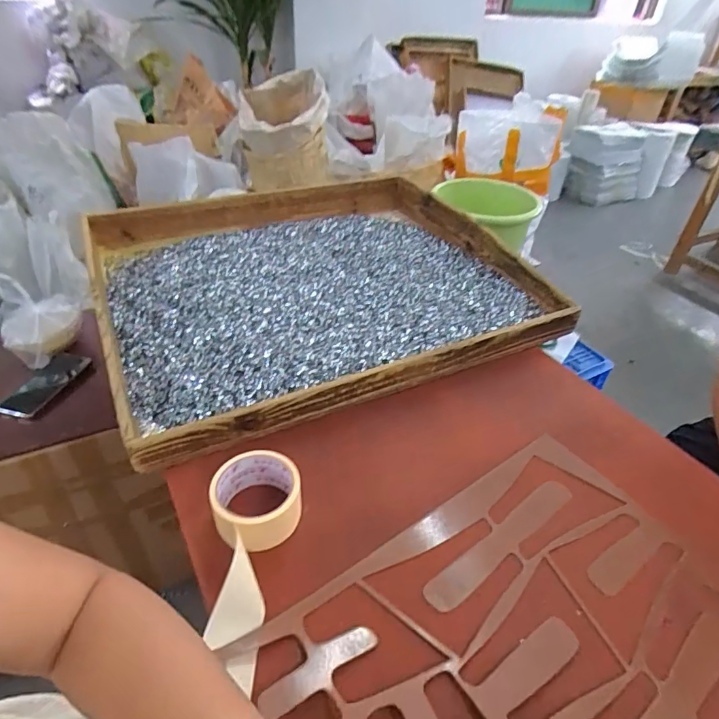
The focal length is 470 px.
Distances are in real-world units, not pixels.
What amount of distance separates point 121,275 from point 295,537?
0.61 m

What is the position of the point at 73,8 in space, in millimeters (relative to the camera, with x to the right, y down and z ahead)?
(-1212, -1489, 2008)

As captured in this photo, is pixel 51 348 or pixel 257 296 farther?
pixel 51 348

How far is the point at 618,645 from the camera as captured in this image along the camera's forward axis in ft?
1.42

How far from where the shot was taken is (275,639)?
0.42 metres

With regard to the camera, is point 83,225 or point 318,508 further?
point 83,225

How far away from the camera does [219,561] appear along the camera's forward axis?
49.1 cm

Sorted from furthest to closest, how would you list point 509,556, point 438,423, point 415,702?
point 438,423 > point 509,556 > point 415,702

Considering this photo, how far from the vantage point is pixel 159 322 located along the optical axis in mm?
740

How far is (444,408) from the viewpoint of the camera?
0.67 m

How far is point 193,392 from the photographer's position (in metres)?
0.62

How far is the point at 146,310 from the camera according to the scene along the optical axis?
76.2 centimetres

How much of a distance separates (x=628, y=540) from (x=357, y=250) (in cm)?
69.3

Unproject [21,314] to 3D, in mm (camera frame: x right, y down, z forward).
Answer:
(-650, -86, 910)

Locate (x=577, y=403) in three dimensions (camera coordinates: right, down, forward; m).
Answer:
(0.309, 0.063, 0.671)

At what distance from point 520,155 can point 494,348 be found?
1.46 metres

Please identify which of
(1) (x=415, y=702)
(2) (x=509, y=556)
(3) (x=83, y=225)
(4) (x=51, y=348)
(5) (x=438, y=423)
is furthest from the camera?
(3) (x=83, y=225)

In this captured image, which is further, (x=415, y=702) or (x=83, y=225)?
(x=83, y=225)

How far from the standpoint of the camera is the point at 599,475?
1.903 ft

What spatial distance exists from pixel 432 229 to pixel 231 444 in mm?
713

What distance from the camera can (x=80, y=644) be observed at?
0.984ft

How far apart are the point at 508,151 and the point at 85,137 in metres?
2.03

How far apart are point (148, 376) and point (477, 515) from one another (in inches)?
18.33
